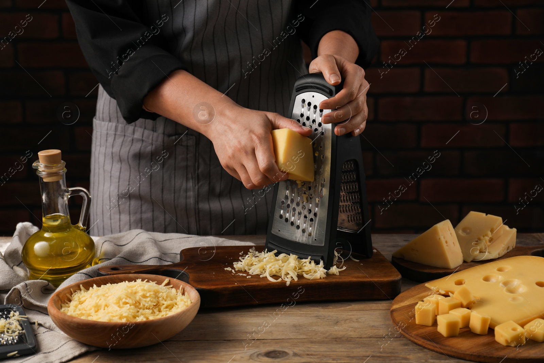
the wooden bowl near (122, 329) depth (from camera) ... 0.810 metres
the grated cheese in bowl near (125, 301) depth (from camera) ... 0.847 metres
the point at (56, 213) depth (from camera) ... 0.976 metres
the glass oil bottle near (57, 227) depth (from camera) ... 0.972 metres
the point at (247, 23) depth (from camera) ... 1.204 metres
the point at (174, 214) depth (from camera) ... 1.271 metres
